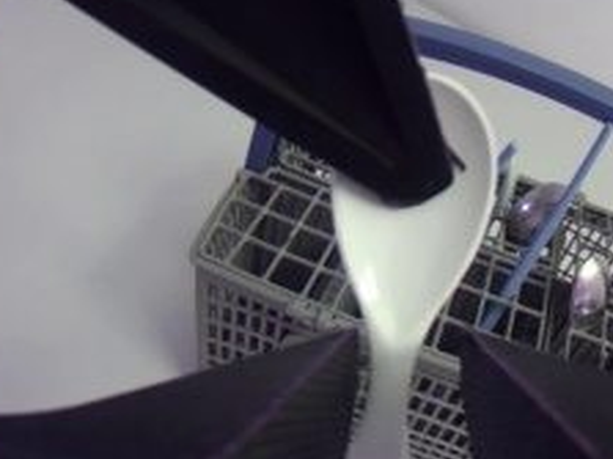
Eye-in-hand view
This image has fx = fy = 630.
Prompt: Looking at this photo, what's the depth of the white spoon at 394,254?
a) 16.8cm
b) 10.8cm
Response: b

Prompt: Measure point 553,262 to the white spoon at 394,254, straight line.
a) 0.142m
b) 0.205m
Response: b

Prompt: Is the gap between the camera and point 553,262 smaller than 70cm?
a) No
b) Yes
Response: b

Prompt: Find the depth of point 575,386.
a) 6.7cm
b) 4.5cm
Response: a

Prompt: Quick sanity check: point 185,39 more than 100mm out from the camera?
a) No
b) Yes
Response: a

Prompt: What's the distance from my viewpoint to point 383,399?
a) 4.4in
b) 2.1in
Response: a

